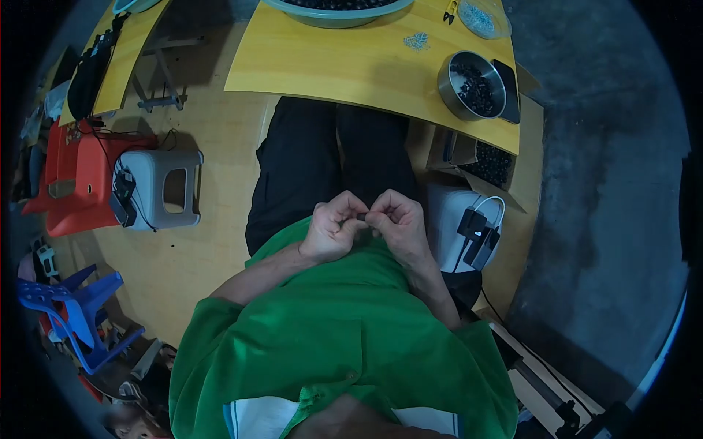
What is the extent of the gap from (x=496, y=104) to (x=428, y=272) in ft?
1.09

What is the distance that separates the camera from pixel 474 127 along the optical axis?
1.194 feet

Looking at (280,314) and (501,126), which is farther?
(501,126)

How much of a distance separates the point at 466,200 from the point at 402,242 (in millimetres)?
433

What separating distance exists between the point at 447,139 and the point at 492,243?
1.243ft

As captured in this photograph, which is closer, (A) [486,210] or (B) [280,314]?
(B) [280,314]

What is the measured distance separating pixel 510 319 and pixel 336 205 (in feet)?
4.62

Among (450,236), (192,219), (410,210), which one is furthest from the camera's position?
(192,219)

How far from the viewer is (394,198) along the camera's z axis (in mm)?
287

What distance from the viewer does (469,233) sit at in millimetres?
579

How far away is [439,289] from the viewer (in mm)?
302

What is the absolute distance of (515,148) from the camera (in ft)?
1.25

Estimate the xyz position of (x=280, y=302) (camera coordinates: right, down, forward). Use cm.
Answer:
(-8.0, 10.3, 22.3)

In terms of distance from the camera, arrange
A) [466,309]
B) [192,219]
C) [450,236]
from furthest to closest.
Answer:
[466,309] > [192,219] > [450,236]

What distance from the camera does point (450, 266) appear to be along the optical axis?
0.62 m

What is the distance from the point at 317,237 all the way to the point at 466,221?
0.47 meters

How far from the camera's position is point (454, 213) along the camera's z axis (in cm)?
59.7

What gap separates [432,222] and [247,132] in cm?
74.8

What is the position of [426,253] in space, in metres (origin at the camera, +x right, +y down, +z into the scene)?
(0.094, 0.058, 0.278)

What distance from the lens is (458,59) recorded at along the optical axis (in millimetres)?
336

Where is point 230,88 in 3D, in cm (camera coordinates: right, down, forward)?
(-21.0, -20.8, 30.3)

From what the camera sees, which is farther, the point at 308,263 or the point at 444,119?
the point at 444,119

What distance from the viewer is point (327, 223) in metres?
0.28
